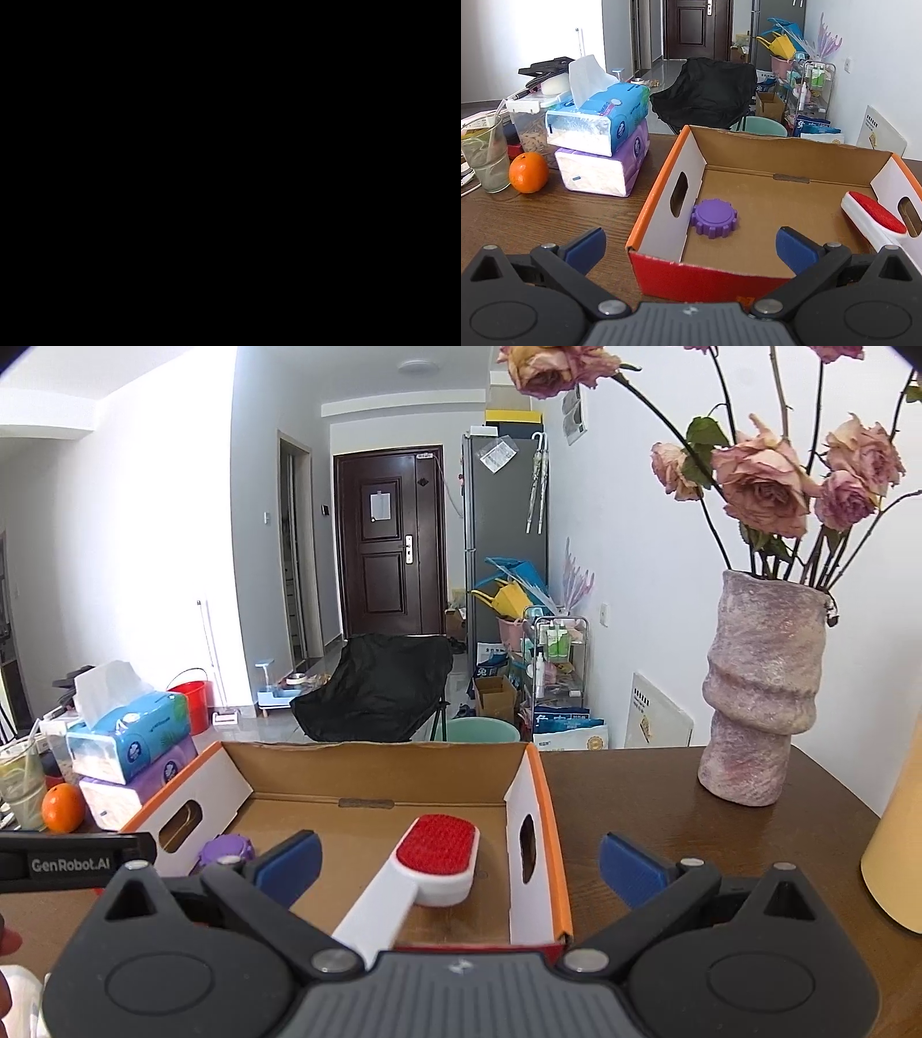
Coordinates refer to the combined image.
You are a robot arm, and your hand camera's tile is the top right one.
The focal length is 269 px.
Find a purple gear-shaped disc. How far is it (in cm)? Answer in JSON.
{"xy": [715, 218], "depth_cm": 29.1}
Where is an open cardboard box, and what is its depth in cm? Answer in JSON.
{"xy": [793, 148], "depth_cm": 35.3}
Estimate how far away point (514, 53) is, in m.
2.34
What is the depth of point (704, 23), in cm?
392.8
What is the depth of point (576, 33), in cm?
219.9
